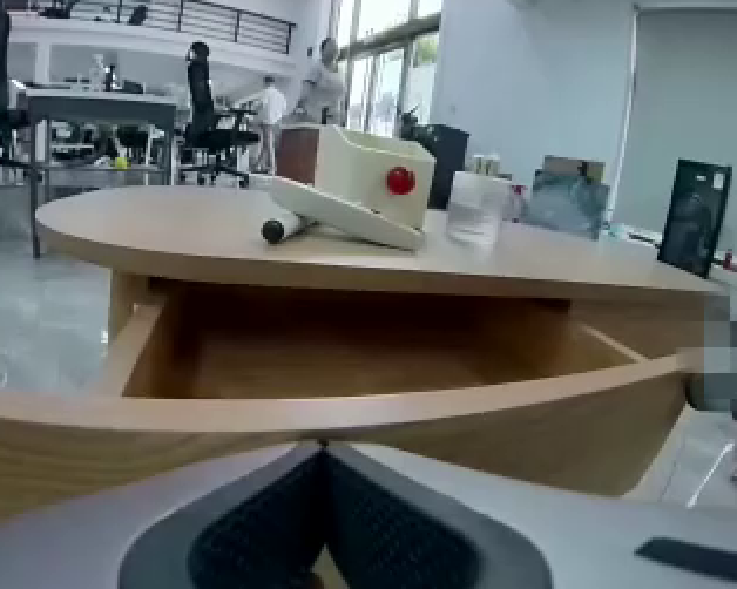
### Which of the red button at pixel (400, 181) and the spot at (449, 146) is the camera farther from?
The spot at (449, 146) is further.

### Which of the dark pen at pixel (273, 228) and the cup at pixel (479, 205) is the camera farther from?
The cup is further.

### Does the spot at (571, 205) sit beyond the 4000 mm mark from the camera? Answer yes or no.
No

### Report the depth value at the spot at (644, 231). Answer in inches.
The depth is 110.9 in.

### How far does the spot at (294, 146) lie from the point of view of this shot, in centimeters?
It's 200.2 cm away.

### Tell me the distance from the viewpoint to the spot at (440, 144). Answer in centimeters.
Around 344.6 cm.

